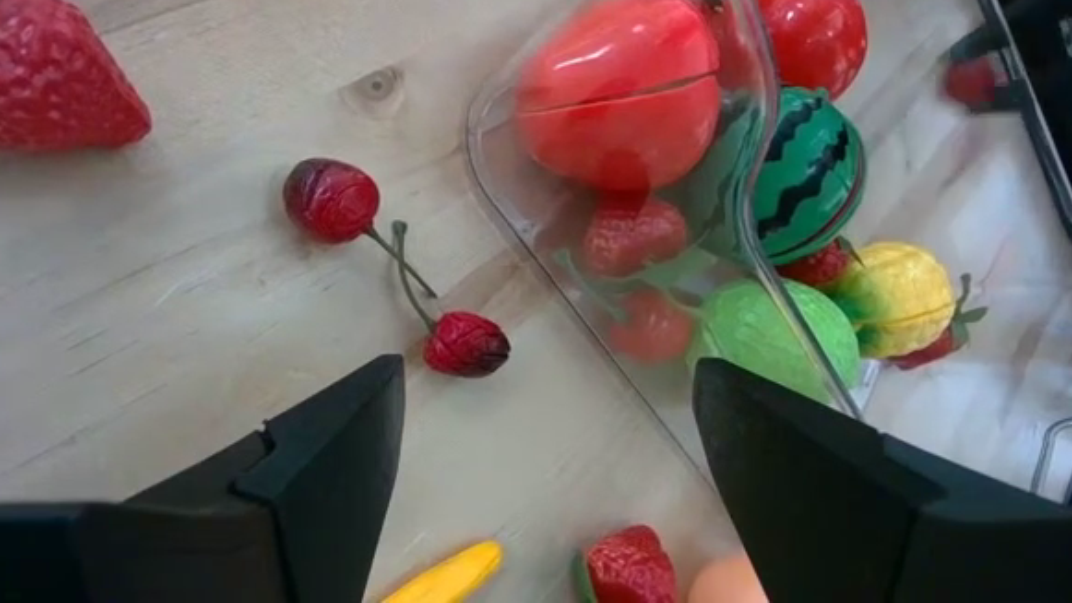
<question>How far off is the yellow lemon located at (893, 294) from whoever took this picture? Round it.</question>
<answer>9 inches</answer>
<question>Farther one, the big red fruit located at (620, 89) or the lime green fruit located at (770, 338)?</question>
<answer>The lime green fruit</answer>
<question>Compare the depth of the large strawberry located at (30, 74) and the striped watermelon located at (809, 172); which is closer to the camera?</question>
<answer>The large strawberry</answer>
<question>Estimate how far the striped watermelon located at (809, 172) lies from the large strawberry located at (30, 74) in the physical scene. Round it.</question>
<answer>7 inches</answer>
